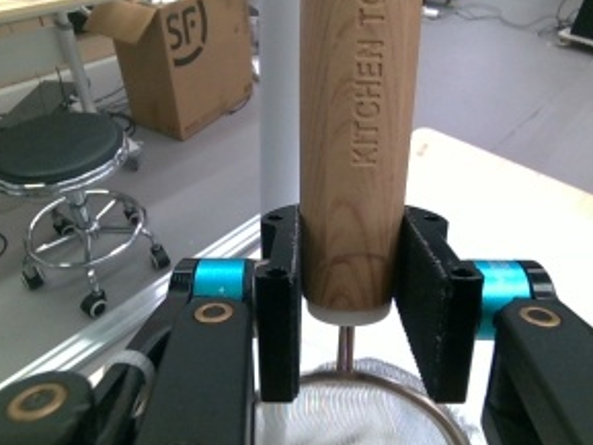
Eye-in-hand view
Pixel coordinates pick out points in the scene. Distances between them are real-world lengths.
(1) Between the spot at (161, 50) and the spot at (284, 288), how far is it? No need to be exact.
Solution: Around 178 centimetres.
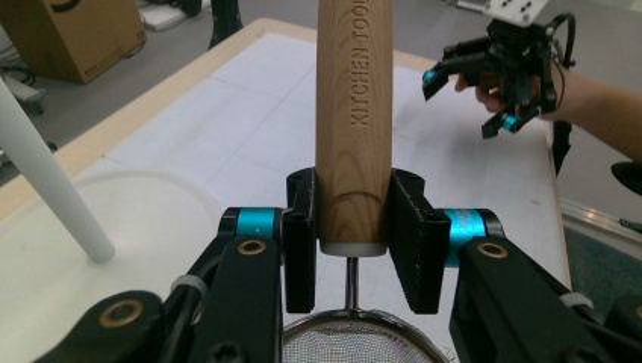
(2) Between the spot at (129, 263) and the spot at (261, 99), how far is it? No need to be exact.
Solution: Around 29 centimetres.
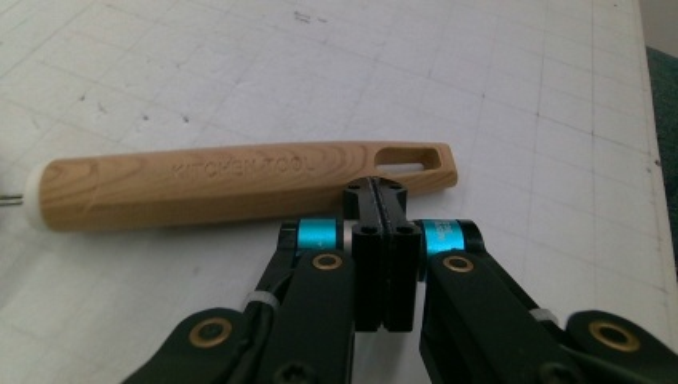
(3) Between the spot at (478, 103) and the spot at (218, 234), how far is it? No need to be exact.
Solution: Around 12 centimetres.
